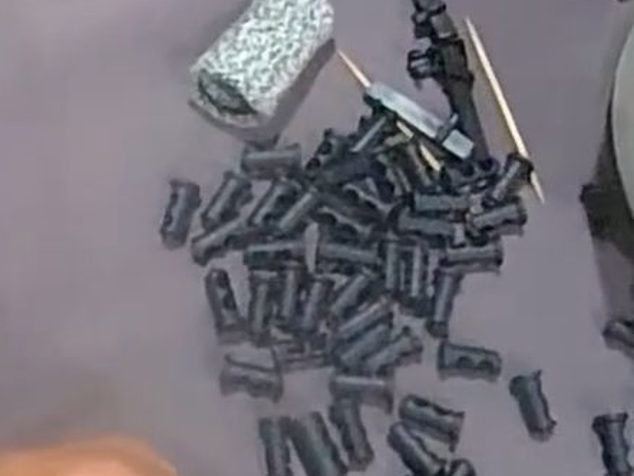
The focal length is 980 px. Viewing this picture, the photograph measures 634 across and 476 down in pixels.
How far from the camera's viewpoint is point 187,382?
255 millimetres

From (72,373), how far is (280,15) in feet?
0.376

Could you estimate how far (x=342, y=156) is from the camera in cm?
27.3

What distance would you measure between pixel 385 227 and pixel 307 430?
0.195 ft

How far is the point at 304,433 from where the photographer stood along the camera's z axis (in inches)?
9.80

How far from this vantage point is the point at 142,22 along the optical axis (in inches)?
11.33

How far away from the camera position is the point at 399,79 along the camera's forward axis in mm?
289

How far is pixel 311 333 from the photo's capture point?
259 millimetres

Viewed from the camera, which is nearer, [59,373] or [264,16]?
[59,373]

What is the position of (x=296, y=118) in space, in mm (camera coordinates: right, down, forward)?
(-6, -34, 281)

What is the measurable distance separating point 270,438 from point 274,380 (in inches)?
0.64

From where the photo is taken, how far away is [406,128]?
27.9 cm

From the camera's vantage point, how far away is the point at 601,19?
0.299m

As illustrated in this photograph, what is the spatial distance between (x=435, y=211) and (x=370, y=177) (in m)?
0.020

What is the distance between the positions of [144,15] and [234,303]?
9.3 cm

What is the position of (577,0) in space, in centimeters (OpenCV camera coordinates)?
(7.9, -7.2, 30.0)

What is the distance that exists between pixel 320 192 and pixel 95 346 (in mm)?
73

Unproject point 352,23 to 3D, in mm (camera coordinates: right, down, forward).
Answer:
(10, -63, 292)

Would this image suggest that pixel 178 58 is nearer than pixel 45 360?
No

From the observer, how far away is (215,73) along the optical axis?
0.267 metres
